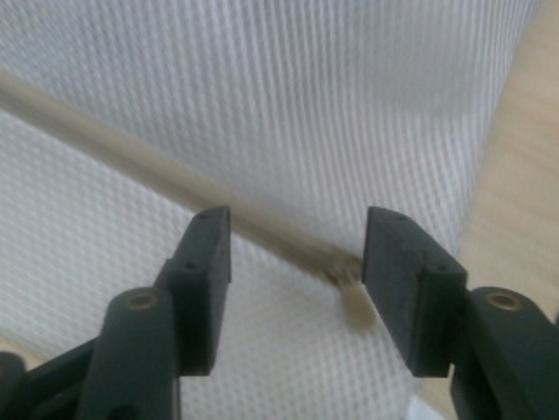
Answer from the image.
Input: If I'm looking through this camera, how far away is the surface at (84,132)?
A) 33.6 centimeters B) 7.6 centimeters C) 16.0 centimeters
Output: C
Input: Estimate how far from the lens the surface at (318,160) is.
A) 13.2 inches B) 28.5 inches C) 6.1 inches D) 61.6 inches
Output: C
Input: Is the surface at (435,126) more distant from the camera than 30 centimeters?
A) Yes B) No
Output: B
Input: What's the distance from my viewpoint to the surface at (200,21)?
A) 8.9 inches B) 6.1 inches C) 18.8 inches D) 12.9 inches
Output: B
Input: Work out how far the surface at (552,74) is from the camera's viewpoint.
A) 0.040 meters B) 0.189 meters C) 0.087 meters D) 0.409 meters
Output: B
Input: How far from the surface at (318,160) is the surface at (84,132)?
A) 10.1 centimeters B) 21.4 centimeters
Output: A
